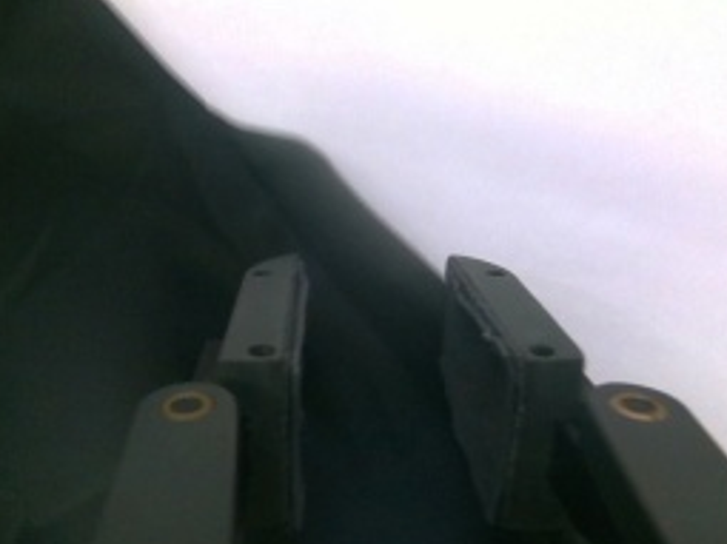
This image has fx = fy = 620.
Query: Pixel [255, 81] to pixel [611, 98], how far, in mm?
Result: 94 mm
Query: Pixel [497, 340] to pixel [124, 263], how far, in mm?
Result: 113 mm
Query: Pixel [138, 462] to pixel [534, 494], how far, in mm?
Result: 50 mm
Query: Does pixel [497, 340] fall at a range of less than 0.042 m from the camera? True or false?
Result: false
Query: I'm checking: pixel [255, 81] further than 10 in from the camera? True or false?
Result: false
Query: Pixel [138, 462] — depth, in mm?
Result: 60 mm
